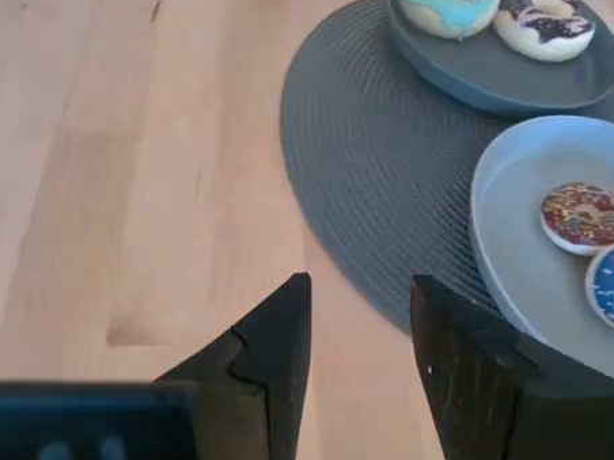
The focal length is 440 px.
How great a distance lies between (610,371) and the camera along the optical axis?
218 millimetres

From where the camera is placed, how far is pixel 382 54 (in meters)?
0.335

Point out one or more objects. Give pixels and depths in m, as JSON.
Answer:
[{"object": "round mat", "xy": [364, 163], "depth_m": 0.278}]

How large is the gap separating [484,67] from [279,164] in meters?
0.186

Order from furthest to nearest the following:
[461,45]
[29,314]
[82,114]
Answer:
[461,45] > [82,114] > [29,314]

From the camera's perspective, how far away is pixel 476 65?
0.332 m

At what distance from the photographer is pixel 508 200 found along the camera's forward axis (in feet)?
0.888

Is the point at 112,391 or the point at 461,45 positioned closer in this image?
the point at 112,391

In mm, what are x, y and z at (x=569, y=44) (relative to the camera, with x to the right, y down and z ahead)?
(205, -145, 334)

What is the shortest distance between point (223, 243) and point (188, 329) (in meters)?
0.049

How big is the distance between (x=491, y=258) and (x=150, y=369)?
0.186 meters

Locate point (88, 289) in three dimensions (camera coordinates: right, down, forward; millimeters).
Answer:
(-104, 29, 214)

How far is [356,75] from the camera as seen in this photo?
320mm

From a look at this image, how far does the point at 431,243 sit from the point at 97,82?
0.233 m

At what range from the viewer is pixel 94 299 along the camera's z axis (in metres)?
0.212

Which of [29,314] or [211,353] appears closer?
[211,353]

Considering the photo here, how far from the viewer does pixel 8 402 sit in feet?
0.121

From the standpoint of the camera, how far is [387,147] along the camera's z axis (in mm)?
287
